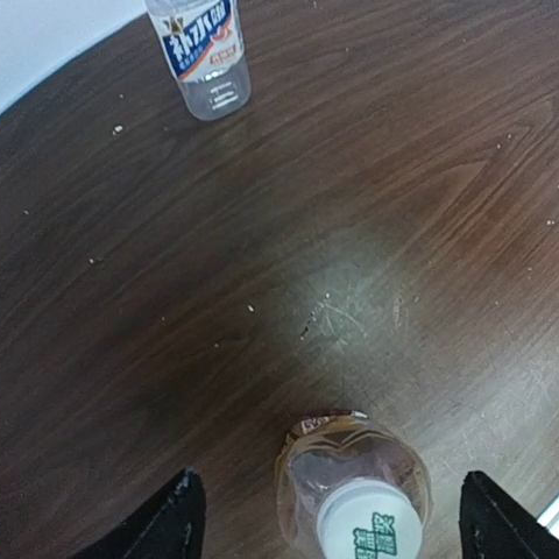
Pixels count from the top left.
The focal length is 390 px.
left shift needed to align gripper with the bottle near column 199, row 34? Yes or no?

Yes

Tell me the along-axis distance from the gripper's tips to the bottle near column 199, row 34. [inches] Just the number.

9.0

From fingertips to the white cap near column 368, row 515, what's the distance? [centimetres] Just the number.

1.4

